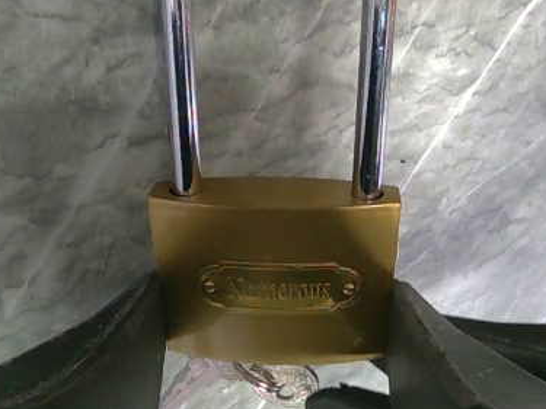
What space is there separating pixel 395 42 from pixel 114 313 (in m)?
0.104

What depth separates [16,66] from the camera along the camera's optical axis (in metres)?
0.108

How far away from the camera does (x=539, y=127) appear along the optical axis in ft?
0.753

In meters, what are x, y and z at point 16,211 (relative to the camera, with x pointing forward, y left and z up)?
(0.122, 0.053, -0.002)

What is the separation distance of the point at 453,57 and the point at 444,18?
0.015 m

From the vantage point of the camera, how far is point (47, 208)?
4.93 inches

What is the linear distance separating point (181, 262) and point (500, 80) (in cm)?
13.2

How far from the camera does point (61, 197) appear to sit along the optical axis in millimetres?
126

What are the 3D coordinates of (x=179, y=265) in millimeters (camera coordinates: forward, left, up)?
(134, 22, -14)

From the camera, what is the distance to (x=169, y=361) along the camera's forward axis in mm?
172

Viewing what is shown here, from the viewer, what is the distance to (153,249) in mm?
134

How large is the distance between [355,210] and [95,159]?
0.189ft

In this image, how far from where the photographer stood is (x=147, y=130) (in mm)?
129

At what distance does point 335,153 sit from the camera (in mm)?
168

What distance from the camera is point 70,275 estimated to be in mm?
137

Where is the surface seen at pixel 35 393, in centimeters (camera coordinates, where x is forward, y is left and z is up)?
(7.6, 3.1, -2.5)

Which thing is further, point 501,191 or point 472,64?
point 501,191

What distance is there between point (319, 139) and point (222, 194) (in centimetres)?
4.2

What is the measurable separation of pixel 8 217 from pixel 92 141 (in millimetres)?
23

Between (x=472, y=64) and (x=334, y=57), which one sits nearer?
(x=334, y=57)

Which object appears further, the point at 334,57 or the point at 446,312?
the point at 446,312

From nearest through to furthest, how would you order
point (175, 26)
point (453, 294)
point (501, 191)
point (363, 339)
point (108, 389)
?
point (108, 389)
point (175, 26)
point (363, 339)
point (501, 191)
point (453, 294)

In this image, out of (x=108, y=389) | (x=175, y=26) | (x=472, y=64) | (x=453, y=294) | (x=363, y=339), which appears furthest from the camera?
(x=453, y=294)
